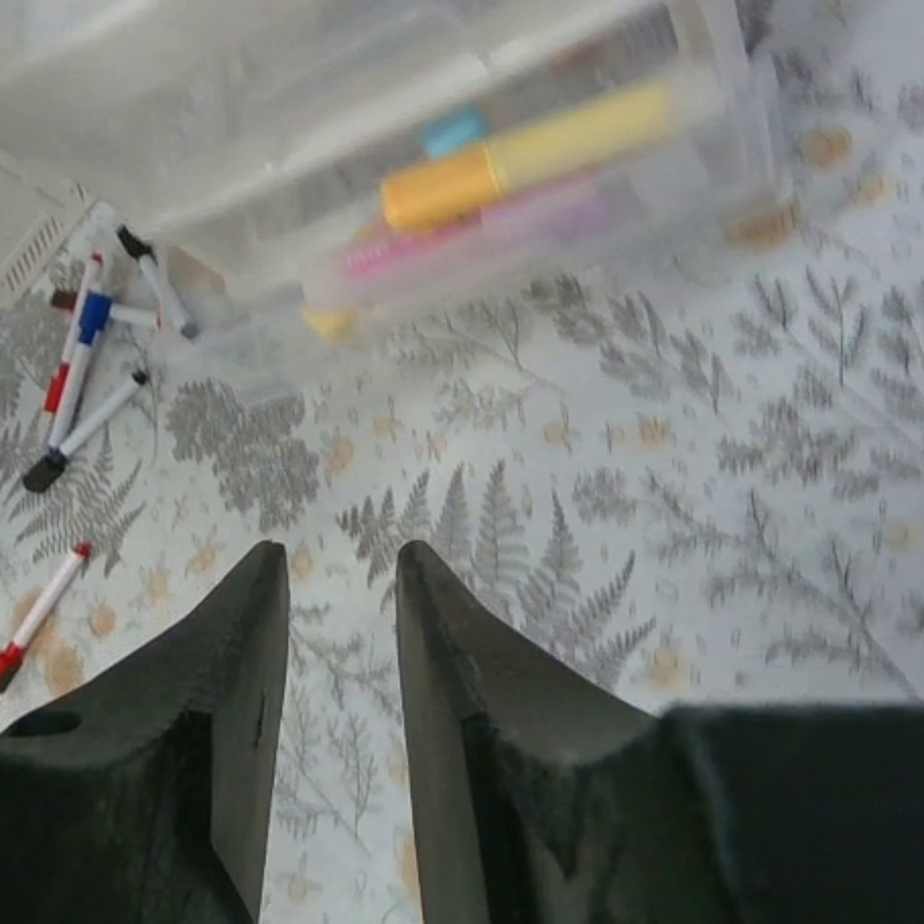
If the red marker seen at (5, 665) drifted to the right in the image and the yellow highlighter seen at (638, 114) didn't move, would the two get closer horizontally? Return JSON. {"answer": "yes"}
Imagine looking back at the camera from the far side of the scene. Would the yellow highlighter seen at (638, 114) be on your left or right compared to the red marker seen at (5, 665)? Return JSON. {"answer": "left"}
Would the red marker seen at (5, 665) need a longer hook than the yellow highlighter seen at (638, 114) to pull it in to the camera? Return JSON. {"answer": "yes"}
If you scatter-plot the objects' pixel coordinates on matplotlib's default y-up axes without inverting them, which of the yellow highlighter seen at (638, 114) or the red marker seen at (5, 665) is plotted lower? Return JSON. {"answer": "the yellow highlighter"}
